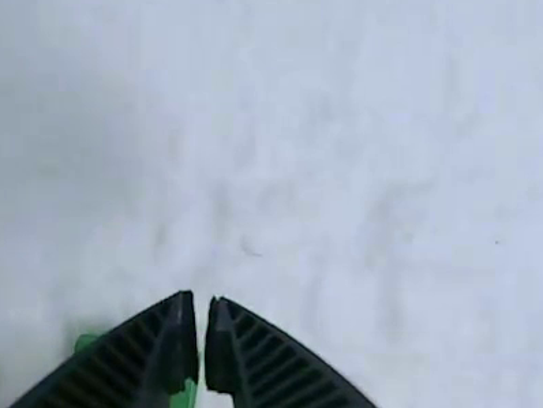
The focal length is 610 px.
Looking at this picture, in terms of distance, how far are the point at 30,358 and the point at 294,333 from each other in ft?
0.256

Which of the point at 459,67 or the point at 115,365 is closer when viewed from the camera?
the point at 115,365

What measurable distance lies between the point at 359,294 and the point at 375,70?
61 mm

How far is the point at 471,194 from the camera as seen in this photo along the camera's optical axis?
0.562 feet

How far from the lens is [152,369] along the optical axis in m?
0.105

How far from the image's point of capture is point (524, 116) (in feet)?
0.553

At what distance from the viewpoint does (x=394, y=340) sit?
6.94 inches

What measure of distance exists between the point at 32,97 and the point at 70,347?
73 millimetres

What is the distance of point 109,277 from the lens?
0.174 meters

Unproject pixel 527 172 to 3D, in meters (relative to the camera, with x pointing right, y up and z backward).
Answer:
(0.068, 0.008, -0.170)

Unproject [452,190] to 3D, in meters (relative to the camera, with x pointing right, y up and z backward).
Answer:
(0.049, 0.004, -0.171)

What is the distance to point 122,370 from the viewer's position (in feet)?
0.344

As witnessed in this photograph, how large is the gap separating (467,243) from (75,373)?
11.4cm

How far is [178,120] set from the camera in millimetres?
168

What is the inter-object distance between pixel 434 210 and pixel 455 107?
28mm

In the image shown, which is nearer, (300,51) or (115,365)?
(115,365)

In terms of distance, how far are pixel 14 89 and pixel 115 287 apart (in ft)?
0.203

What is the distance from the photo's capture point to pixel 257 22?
0.543 ft

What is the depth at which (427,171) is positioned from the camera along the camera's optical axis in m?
0.170

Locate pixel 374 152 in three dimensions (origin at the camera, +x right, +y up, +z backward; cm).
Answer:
(2.8, 1.4, -17.0)

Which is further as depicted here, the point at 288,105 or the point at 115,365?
the point at 288,105
